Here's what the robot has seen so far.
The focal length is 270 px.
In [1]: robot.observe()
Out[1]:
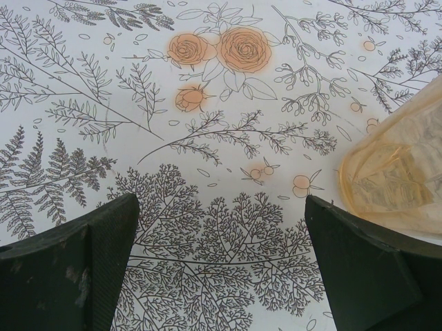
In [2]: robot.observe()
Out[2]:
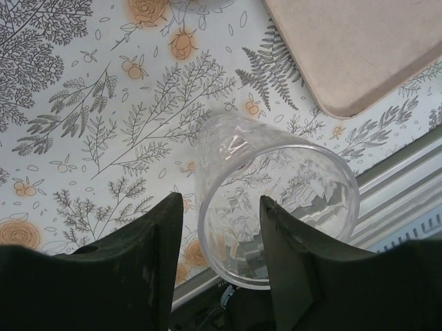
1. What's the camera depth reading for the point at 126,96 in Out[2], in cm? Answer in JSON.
{"estimate_cm": 22.9}
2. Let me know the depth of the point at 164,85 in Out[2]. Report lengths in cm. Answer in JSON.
{"estimate_cm": 23.1}
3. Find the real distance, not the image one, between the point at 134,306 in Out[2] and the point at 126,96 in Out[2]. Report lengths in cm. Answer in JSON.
{"estimate_cm": 19.4}
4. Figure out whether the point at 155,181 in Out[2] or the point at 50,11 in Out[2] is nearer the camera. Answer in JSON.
{"estimate": "point at 50,11 in Out[2]"}
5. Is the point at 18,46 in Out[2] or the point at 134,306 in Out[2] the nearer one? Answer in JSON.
{"estimate": "point at 134,306 in Out[2]"}
